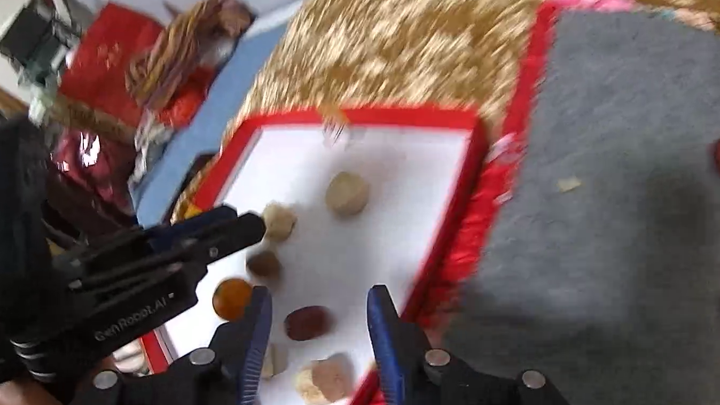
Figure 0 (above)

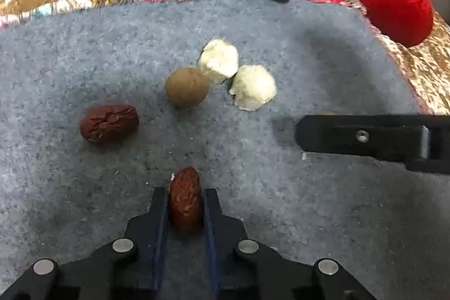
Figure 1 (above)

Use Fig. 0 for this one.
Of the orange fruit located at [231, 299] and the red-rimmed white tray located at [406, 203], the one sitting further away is the orange fruit.
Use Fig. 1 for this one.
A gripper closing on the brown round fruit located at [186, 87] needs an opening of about 0.022 metres.
